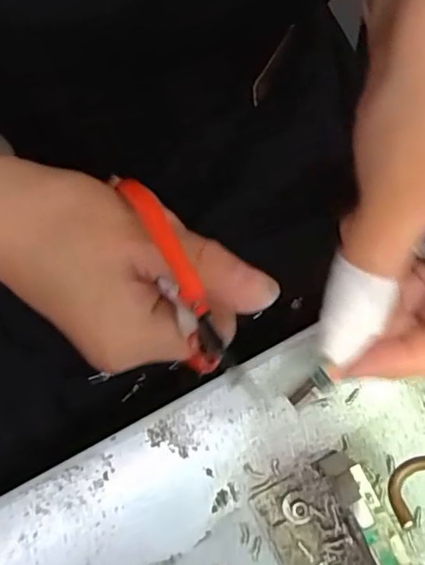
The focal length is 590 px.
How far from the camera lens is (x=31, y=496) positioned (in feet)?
0.755

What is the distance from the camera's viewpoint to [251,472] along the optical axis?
230 mm

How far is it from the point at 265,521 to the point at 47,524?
0.276 ft

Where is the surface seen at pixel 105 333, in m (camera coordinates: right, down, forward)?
(-0.037, 0.018, 0.203)

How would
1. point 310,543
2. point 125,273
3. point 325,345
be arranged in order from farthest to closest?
point 310,543
point 125,273
point 325,345

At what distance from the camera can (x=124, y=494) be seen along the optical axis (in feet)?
0.754

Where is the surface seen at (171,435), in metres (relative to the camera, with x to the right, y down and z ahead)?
(-0.016, 0.061, 0.233)

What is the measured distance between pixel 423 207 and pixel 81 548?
0.177m

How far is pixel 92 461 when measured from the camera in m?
0.231

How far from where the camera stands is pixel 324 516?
0.730 ft

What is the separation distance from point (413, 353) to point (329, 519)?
85 millimetres

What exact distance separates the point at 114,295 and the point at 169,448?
0.232 feet

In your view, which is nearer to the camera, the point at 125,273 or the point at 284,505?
the point at 125,273

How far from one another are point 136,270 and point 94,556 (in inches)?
4.48

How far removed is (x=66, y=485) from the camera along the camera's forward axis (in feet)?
0.756

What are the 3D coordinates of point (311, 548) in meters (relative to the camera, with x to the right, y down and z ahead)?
(0.038, 0.102, 0.222)

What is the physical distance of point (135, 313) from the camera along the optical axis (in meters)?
0.202

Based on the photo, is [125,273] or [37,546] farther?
[37,546]

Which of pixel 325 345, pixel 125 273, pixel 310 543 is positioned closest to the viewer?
pixel 325 345

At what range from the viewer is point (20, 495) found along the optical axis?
0.230m

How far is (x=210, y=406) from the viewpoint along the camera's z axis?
234 mm

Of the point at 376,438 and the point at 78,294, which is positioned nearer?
the point at 78,294

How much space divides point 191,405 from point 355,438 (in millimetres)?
67
